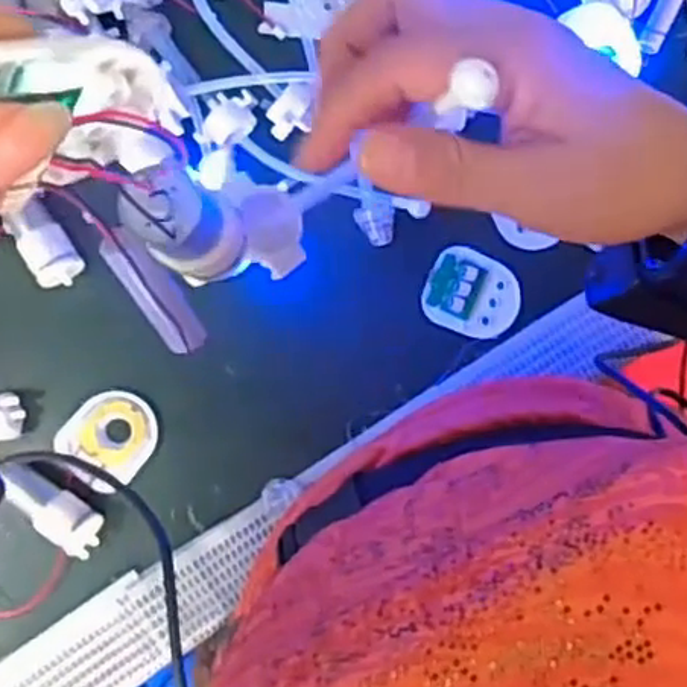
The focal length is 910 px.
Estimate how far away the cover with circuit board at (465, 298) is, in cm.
56.8
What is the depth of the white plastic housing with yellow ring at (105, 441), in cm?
54.7
